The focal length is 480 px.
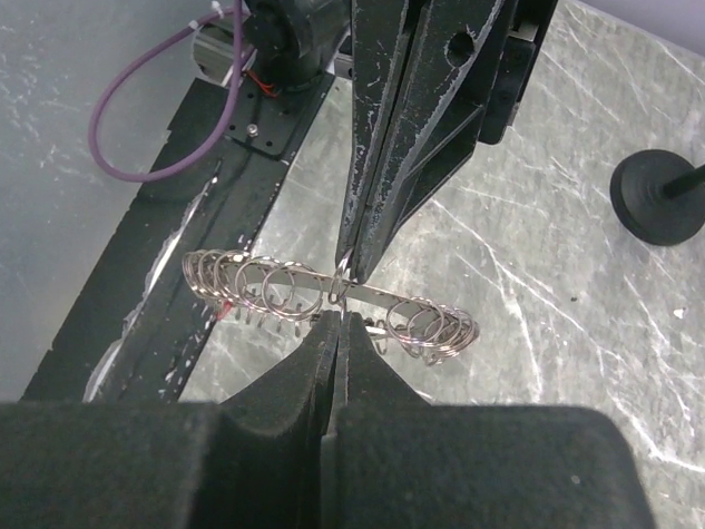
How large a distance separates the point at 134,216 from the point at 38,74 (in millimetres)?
182

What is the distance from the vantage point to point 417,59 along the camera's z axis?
143 millimetres

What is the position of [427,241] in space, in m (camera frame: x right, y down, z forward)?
(0.076, -0.024, 0.490)

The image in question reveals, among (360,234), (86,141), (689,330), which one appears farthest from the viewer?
(689,330)

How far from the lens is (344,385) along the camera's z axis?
88 mm

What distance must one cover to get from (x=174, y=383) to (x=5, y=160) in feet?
0.877

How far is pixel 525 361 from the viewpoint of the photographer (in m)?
0.473

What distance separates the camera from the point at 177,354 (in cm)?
43.7

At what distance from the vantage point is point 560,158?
1.739 feet

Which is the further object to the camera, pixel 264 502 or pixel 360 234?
pixel 360 234

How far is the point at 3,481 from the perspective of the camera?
3.1cm

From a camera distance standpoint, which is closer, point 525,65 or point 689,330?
point 525,65

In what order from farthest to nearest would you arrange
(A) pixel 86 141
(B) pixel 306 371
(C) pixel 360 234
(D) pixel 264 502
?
(A) pixel 86 141, (C) pixel 360 234, (B) pixel 306 371, (D) pixel 264 502

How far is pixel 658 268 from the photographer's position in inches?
20.16

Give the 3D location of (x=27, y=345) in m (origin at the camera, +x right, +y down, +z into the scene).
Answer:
(-0.283, 0.071, 0.422)

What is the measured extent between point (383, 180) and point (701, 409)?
1.656 feet

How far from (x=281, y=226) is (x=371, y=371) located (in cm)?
39.4

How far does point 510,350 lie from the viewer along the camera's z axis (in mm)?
473

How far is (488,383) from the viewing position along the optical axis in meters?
0.463

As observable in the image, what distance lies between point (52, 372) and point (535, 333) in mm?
446

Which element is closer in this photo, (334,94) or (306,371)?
(306,371)

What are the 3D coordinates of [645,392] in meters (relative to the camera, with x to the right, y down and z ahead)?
(0.295, 0.129, 0.479)

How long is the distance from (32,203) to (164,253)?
13.1 centimetres
